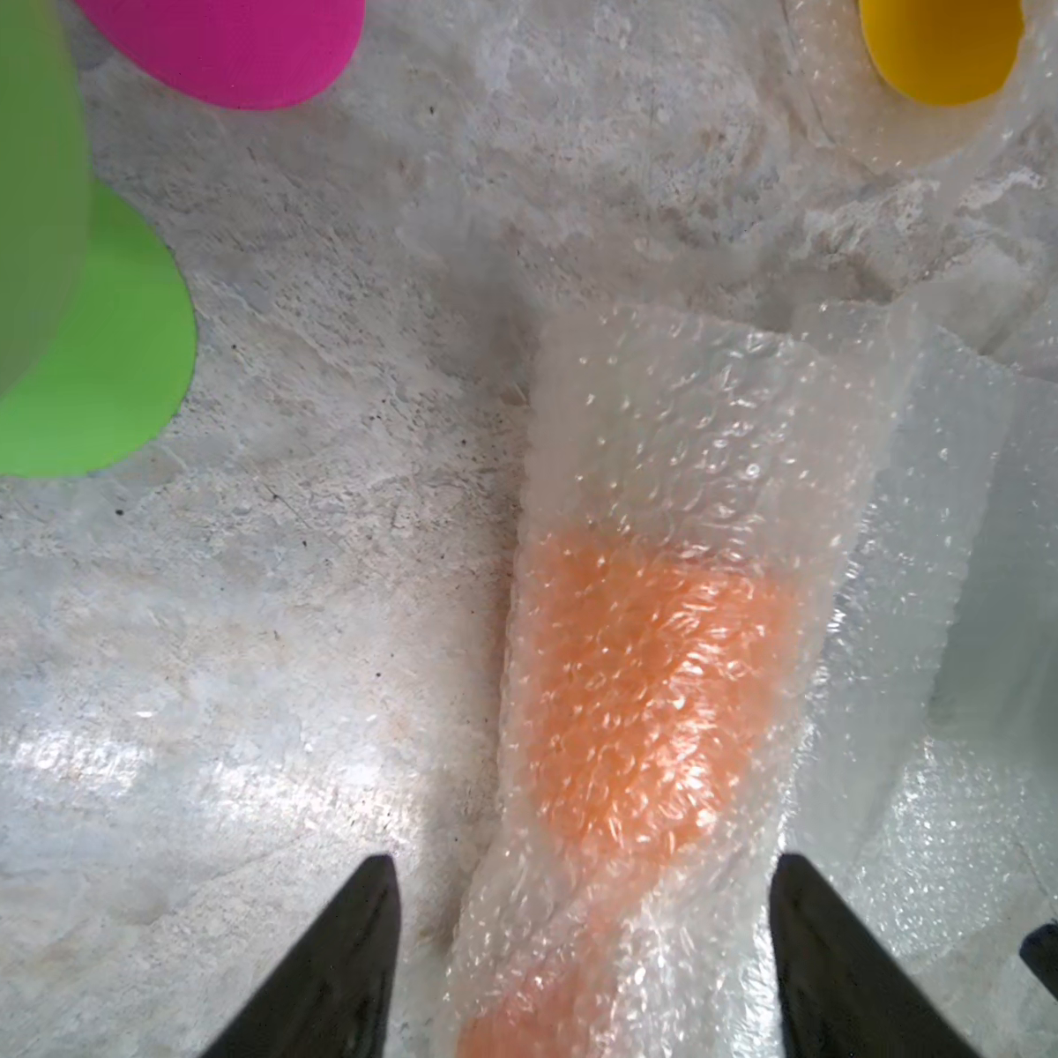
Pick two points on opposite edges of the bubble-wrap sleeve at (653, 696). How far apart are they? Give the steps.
Actual size ~ 8.5 cm
Opposite edges: (505, 676), (795, 716)
Size in pixels = sqrt((795 - 505)**2 + (716 - 676)**2) = 293 px
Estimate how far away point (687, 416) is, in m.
0.15
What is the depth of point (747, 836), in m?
0.17
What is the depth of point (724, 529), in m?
0.15
